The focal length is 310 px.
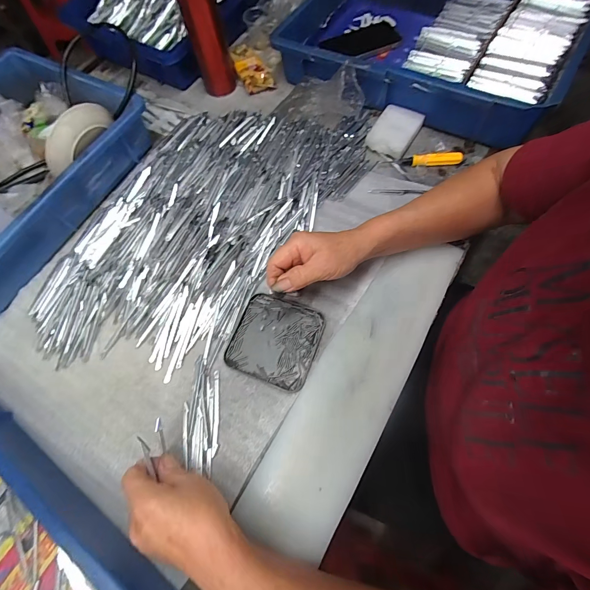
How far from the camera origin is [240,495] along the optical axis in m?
0.312

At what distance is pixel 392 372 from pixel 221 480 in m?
0.213

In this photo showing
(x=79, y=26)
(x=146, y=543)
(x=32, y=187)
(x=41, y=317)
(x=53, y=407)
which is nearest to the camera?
(x=146, y=543)

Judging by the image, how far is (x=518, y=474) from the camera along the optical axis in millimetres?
220

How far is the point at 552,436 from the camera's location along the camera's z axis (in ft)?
0.686

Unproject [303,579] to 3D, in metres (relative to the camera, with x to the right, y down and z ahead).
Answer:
(0.006, 0.218, 0.237)

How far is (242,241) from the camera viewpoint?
422mm

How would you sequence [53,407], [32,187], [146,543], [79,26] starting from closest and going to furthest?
[146,543] → [53,407] → [32,187] → [79,26]

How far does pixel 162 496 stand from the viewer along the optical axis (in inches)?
9.76

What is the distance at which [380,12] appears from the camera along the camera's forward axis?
1.906 ft

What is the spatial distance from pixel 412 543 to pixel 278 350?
634 mm

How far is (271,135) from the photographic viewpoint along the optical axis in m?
0.474

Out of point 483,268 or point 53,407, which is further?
point 483,268

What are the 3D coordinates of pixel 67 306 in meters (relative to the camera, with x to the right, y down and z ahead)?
(-0.294, 0.015, 0.400)

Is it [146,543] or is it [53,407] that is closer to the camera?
[146,543]

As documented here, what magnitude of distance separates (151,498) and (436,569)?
2.226 ft

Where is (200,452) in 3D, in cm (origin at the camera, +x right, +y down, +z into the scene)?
(-10.1, 16.8, 33.1)

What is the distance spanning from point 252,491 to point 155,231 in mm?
329

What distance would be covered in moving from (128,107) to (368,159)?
36.0 cm

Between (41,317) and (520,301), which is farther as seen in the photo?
(41,317)

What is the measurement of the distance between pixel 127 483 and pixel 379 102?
582 mm

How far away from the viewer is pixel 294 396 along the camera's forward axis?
0.348 metres

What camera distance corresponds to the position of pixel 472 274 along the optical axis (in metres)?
0.550
